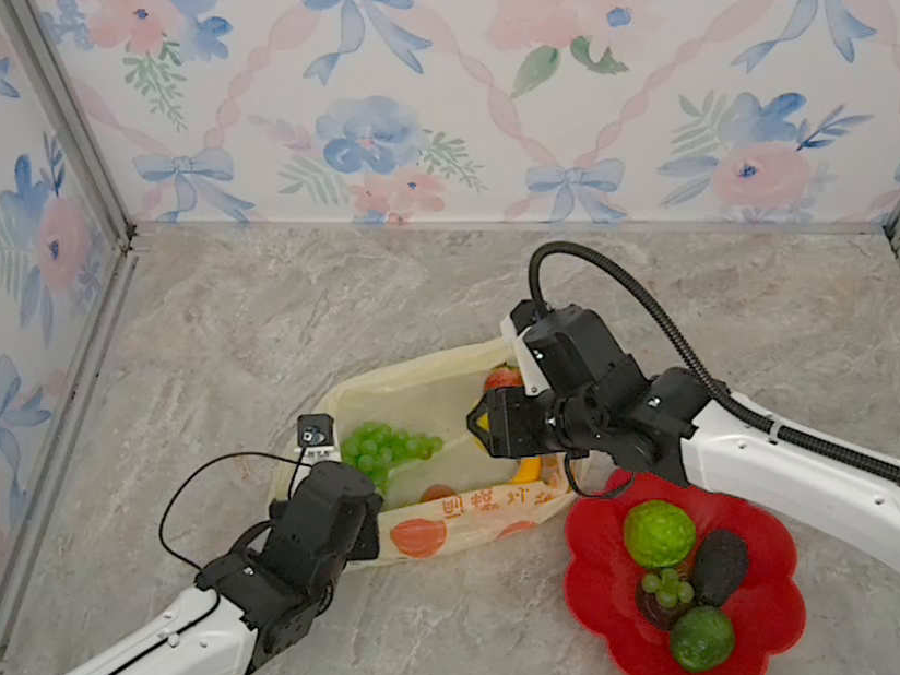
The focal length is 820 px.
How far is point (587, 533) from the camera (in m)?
0.910
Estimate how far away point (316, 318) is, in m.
1.121
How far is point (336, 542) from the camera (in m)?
0.672
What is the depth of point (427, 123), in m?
1.133
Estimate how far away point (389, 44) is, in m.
1.036
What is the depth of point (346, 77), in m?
1.069
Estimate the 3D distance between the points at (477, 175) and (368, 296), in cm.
24.3
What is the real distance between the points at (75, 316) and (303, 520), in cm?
67.7
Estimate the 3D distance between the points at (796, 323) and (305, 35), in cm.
75.6
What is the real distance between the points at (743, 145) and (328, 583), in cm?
83.5
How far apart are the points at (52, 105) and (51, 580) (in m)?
0.589
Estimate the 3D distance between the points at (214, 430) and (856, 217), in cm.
99.8
